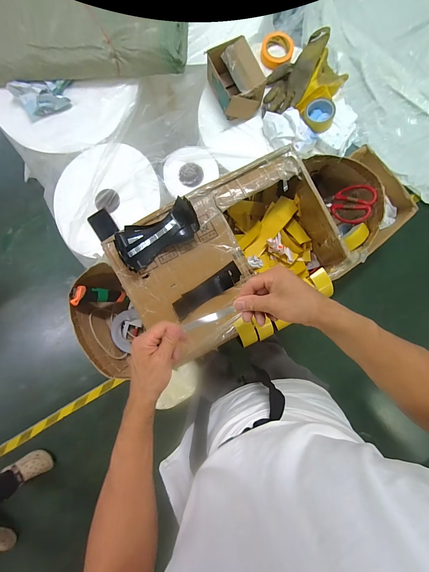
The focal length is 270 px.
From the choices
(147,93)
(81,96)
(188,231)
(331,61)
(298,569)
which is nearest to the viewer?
(298,569)

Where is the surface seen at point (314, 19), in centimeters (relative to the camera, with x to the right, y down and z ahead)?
(53.8, -143.1, 144.0)

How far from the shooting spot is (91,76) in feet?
3.006

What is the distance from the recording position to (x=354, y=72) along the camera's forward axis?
139.3 centimetres

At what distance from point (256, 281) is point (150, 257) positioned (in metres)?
0.241

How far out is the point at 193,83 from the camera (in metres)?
0.955

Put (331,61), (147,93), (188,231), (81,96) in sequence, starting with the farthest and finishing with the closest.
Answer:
(331,61) > (147,93) > (81,96) > (188,231)

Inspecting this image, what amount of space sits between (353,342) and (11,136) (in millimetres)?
1191

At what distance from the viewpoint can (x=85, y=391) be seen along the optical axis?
1.399 meters

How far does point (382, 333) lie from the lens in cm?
36.9

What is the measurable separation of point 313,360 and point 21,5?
1792 millimetres

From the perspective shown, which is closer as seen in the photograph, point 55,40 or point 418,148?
point 55,40

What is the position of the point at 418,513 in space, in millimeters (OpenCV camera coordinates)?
(152, 170, 200)

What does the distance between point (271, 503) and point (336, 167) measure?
0.707 meters

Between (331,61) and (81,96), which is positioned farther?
(331,61)

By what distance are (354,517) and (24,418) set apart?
5.609ft

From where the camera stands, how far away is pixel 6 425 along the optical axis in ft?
4.583

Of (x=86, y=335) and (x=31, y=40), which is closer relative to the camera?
(x=86, y=335)

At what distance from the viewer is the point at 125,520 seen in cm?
34.9

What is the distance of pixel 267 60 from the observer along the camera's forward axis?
91.7 cm

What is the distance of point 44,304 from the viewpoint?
1414 mm

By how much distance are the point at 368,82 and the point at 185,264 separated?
156.0 cm

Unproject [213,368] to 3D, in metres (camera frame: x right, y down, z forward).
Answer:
(-0.002, 0.362, 1.177)
